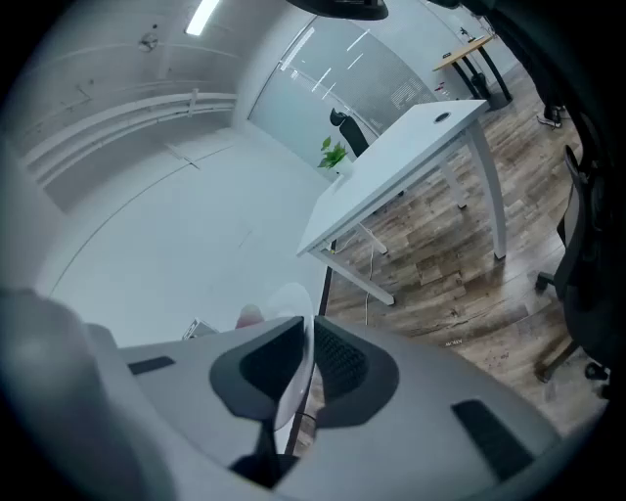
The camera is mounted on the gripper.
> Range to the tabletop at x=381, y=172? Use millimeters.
444 millimeters from the camera.
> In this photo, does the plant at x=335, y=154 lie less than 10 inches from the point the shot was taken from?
no
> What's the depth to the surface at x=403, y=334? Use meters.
0.740 meters, roughly.
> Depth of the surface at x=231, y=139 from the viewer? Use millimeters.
Depth: 1911 millimeters.
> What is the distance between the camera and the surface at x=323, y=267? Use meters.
Roughly 1.730 meters.
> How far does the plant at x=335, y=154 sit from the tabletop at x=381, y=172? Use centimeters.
I get 37.1 centimeters.
